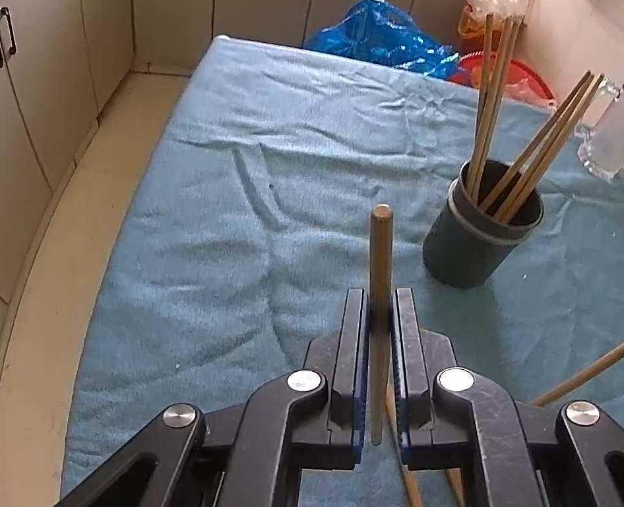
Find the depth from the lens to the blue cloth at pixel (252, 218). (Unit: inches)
15 in
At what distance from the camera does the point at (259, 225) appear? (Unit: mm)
373 mm
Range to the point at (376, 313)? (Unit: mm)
117 mm
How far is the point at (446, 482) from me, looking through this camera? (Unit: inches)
11 in
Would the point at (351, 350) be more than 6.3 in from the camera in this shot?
Nope
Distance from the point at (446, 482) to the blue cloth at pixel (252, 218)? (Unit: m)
0.28 m
